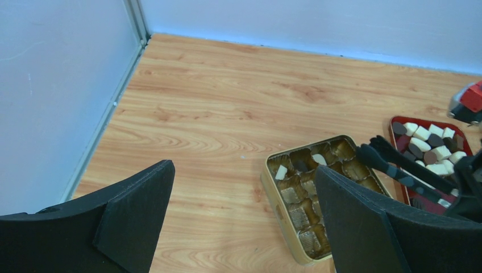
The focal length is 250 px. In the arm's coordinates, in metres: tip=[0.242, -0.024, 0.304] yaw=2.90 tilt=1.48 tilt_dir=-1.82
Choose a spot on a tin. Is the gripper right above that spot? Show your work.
Tin: at (273, 196)
Where the gripper would land: (233, 254)
Gap right in the picture ≈ 0.065 m
Gap up in the picture ≈ 0.089 m
Picture right, in the arm's axes = (cos(yaw), sin(yaw)) = (cos(2.90), sin(2.90)) = (-0.971, 0.239)
Picture up, in the arm's axes = (-sin(yaw), cos(yaw)) = (-0.239, -0.971)
Move = gap right · picture right + gap up · picture up = 0.065 · (-0.971, 0.239) + 0.089 · (-0.239, -0.971) = (-0.084, -0.071) m
New position = tip + move = (0.242, -0.024) + (-0.084, -0.071) = (0.158, -0.095) m
Length of the move = √((-0.084)² + (-0.071)²) = 0.110 m
Lined up (within 0.02 m)? 0.110 ≥ 0.02, so no
